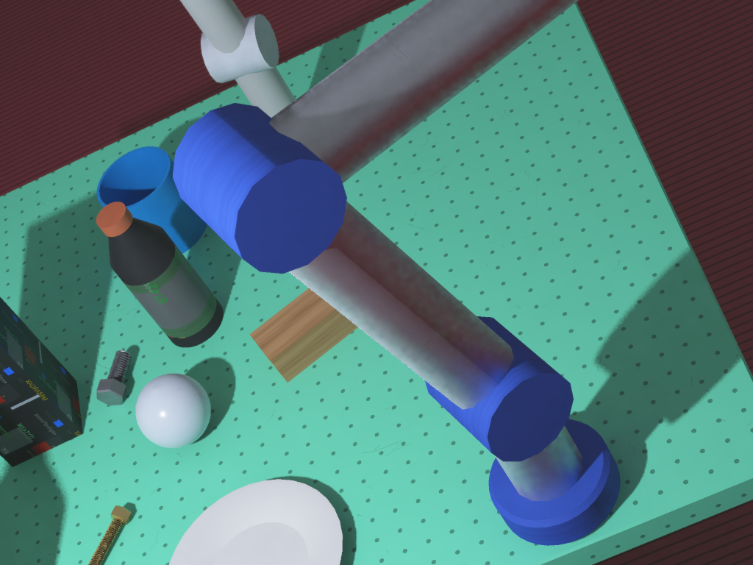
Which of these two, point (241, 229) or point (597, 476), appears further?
point (597, 476)

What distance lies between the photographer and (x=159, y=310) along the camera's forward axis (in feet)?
5.023

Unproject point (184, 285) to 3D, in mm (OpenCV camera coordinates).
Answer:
(-177, 2, 1524)

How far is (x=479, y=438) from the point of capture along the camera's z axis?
1.172 m

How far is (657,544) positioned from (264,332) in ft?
2.269

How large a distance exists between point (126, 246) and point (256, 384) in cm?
17.1

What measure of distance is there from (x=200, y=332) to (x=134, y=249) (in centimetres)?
11.8

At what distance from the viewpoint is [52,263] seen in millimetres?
1734

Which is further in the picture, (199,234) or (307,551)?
(199,234)

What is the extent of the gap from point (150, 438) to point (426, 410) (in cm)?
25.0

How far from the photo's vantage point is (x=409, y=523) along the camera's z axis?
1.339 m

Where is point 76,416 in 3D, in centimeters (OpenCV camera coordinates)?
(-28.2, 12.6, 155.8)

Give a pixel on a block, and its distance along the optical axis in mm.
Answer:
(301,333), 1473 mm

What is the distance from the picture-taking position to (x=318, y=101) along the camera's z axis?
0.992 metres

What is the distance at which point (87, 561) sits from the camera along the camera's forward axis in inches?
57.23

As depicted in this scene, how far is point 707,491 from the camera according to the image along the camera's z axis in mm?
1247

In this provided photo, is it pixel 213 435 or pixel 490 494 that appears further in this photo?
pixel 213 435

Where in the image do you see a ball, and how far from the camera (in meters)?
(173, 410), 1.446 meters

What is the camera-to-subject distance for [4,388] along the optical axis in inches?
58.77
